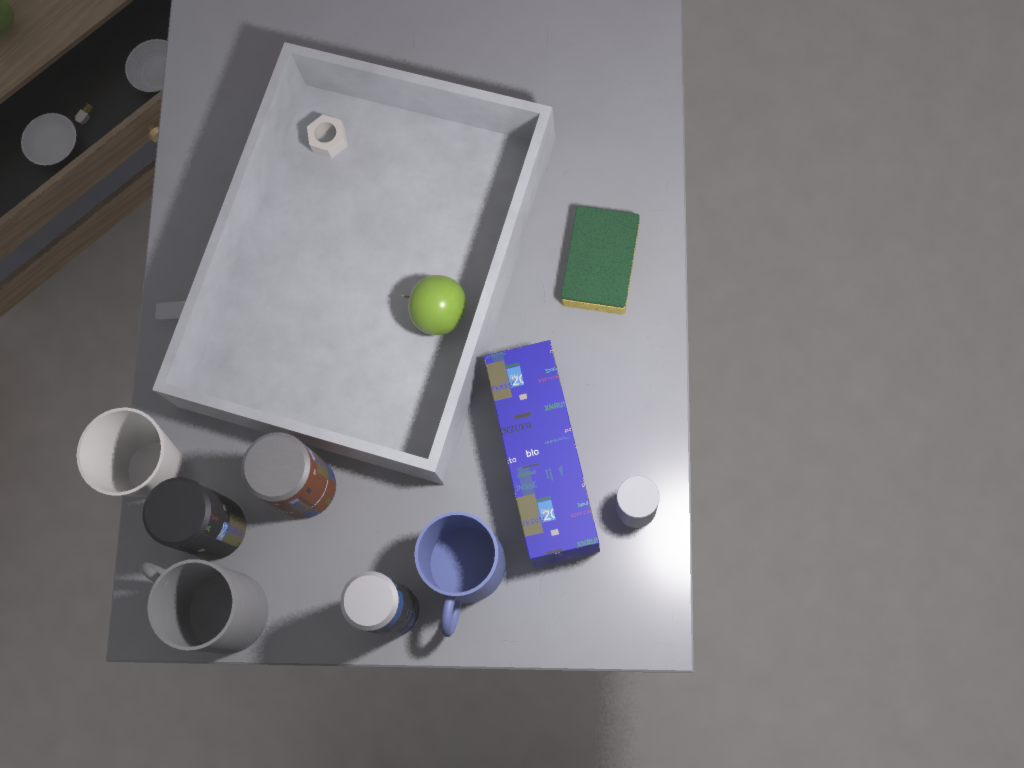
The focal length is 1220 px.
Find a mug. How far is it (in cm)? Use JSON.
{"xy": [205, 607], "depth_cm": 123.2}
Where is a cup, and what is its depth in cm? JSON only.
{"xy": [126, 454], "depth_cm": 126.6}
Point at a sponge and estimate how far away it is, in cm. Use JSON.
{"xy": [600, 260], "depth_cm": 126.4}
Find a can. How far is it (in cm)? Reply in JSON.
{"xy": [193, 519], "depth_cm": 113.4}
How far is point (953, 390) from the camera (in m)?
2.183
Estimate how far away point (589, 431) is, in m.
1.251
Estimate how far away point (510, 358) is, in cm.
120.2
